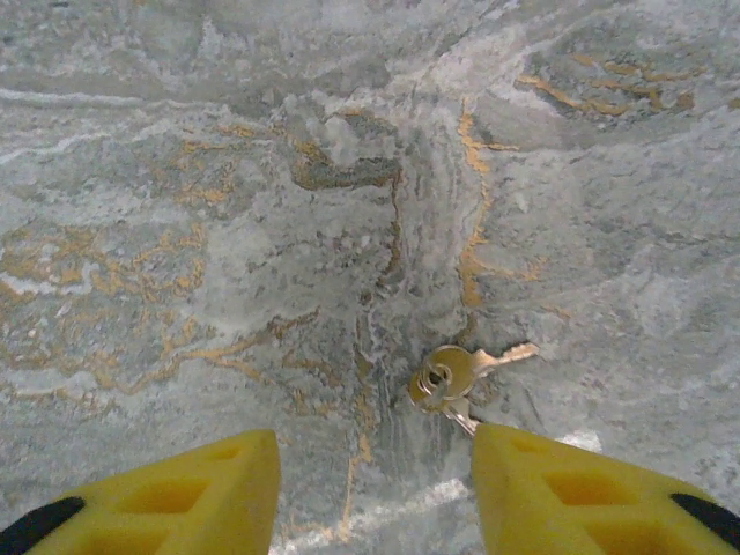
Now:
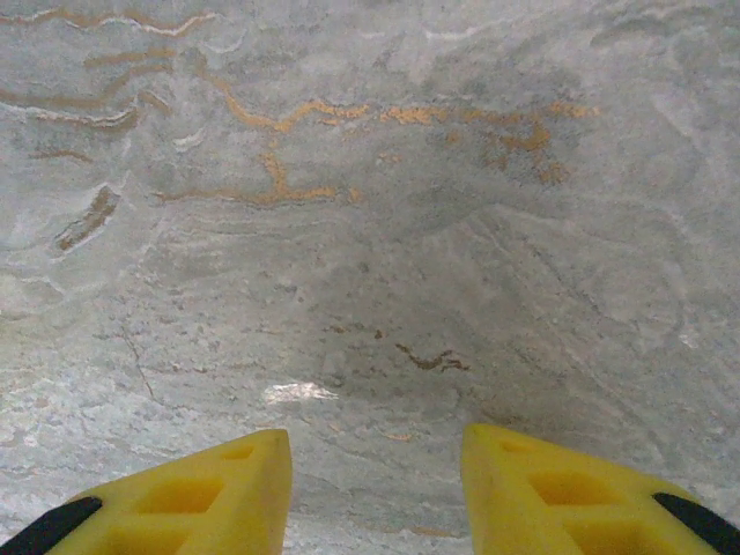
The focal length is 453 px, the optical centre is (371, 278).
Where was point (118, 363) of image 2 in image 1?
out of view
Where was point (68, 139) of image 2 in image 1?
out of view
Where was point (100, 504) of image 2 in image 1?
on the gripper
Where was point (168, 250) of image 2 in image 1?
out of view
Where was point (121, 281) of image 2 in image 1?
out of view
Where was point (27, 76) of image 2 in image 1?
out of view
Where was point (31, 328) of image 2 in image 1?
out of view
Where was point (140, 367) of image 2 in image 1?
out of view
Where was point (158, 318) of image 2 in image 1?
out of view
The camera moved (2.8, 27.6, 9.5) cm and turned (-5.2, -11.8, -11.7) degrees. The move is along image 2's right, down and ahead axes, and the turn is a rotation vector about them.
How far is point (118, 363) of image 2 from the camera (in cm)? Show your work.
In image 1: out of view, so can't triangulate
Depth by eye ≈ 12.1 cm
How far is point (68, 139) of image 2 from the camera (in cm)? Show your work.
In image 1: out of view, so can't triangulate
Depth by eye ≈ 10.5 cm
